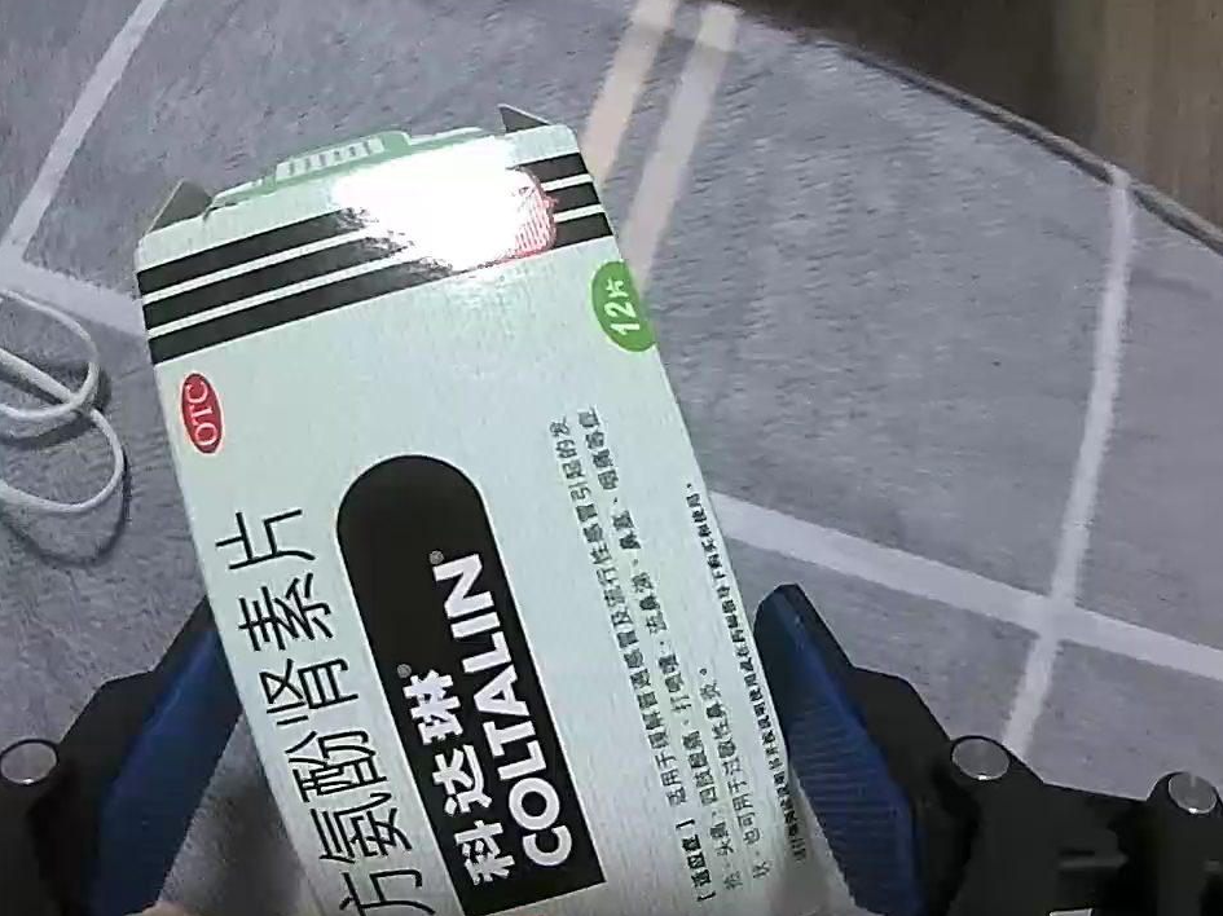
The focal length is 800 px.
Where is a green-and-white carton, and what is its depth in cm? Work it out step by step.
Location: (483, 615)
Opposite edges: (224, 641), (704, 487)
Span in pixels = √((704 - 224)² + (641 - 487)²) = 504 px
True span ≈ 6.8 cm
Depth = focal length · true span / span in pixels = 800 · 6.8 / 504 = 10.8 cm
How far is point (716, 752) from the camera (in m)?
0.096
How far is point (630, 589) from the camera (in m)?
0.101
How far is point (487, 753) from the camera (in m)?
0.095
